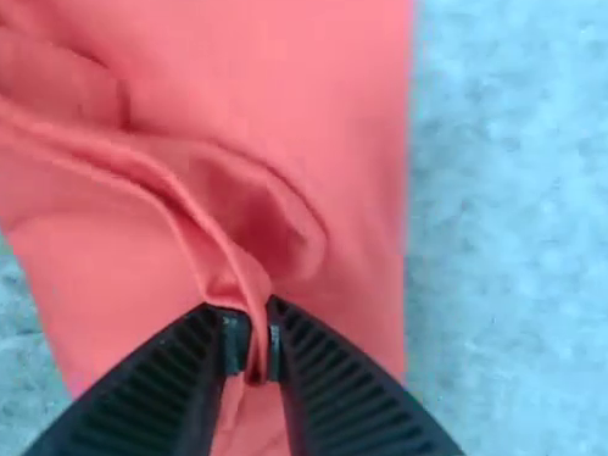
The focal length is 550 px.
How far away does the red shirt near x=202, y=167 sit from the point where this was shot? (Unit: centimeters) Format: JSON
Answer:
{"result_cm": 15.3}
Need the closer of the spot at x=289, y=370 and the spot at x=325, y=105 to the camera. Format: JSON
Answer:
{"result": "spot at x=289, y=370"}
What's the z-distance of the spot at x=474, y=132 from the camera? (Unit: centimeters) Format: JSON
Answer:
{"result_cm": 20.4}
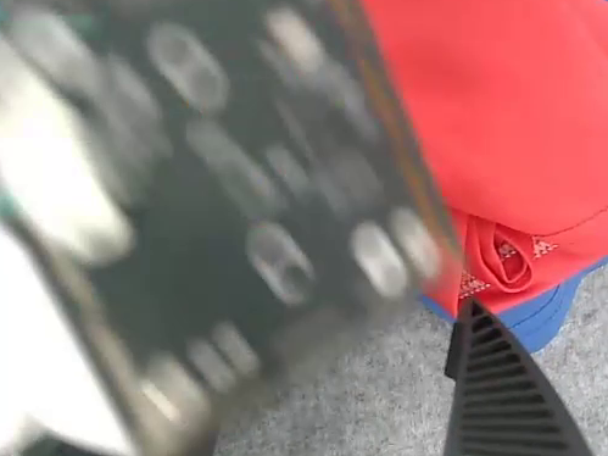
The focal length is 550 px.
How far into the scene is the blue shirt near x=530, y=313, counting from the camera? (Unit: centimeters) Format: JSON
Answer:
{"result_cm": 24.1}
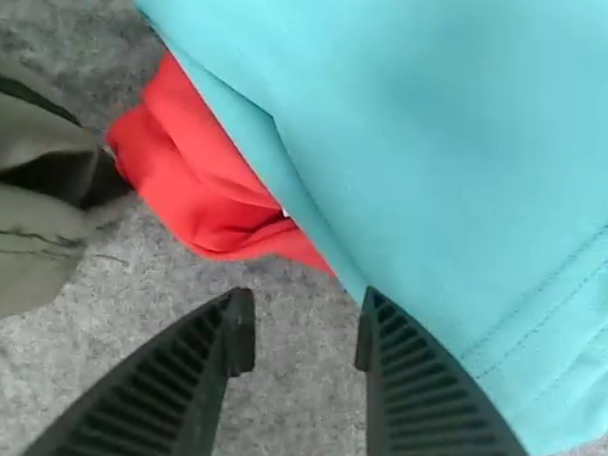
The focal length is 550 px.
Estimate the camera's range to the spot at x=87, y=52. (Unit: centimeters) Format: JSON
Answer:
{"result_cm": 19.8}
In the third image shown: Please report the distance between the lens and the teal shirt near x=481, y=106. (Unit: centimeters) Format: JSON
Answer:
{"result_cm": 15.0}
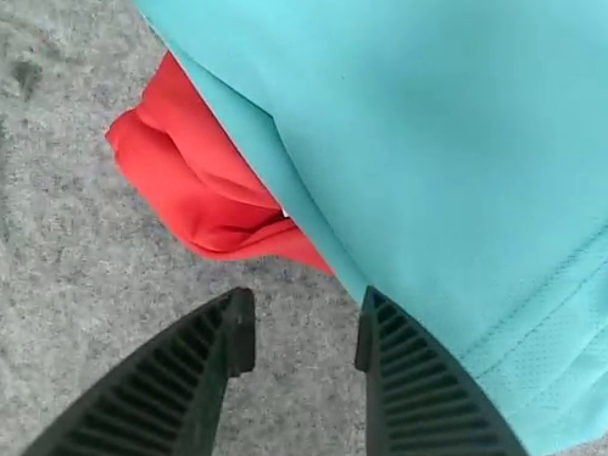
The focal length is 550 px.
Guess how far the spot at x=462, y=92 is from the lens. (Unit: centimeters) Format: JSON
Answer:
{"result_cm": 15.1}
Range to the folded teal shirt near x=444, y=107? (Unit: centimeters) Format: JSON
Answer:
{"result_cm": 15.1}
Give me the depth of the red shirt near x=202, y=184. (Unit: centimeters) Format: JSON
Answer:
{"result_cm": 16.8}
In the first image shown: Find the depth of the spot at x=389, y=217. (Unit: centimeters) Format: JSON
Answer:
{"result_cm": 18.6}
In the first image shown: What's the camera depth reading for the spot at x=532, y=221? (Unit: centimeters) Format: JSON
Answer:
{"result_cm": 22.7}
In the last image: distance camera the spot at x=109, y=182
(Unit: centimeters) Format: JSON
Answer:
{"result_cm": 20.6}
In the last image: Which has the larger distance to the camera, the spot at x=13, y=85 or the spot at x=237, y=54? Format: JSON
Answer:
{"result": "spot at x=13, y=85"}
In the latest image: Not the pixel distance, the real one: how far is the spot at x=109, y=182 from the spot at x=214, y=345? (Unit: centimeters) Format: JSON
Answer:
{"result_cm": 11.6}
